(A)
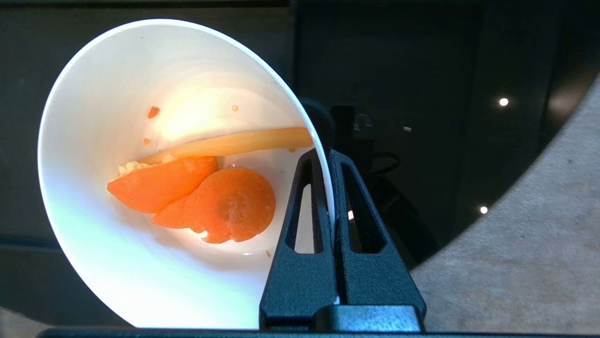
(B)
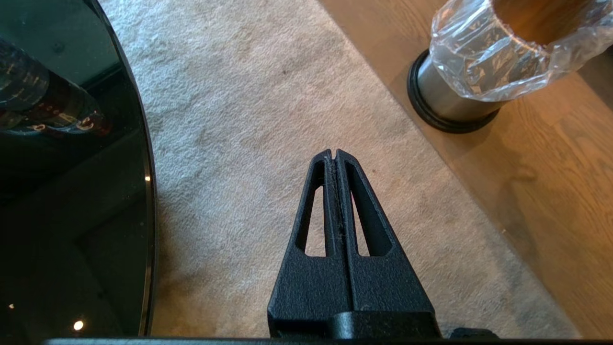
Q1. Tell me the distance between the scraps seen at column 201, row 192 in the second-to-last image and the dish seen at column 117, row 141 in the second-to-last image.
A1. 4.8 centimetres

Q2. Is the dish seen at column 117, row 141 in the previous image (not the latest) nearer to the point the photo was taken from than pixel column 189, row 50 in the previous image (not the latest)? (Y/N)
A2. N

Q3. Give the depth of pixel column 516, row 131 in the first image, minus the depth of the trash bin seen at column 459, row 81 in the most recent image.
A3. -23.2 centimetres

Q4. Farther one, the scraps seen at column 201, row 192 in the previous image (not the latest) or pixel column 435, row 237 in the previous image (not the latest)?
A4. Pixel column 435, row 237 in the previous image (not the latest)

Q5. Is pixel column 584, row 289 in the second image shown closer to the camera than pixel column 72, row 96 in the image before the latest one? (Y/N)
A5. N

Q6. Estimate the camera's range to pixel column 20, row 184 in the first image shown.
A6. 32.6 centimetres

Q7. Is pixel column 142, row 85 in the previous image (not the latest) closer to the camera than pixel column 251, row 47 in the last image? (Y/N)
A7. Y

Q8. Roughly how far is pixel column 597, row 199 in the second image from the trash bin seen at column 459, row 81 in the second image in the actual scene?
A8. 53.9 centimetres

